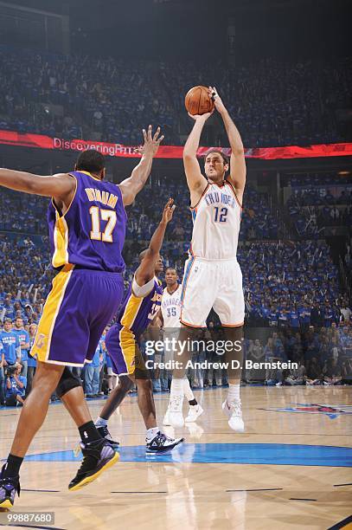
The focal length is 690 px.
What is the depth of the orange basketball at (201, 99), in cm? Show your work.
Edges: (199, 85), (199, 115)
True size ~ 28.7 cm
Apparent size = 115 - 85 = 30 px
Depth = focal length * true size / apparent size = 690 * 28.7 / 30 = 660.1 cm
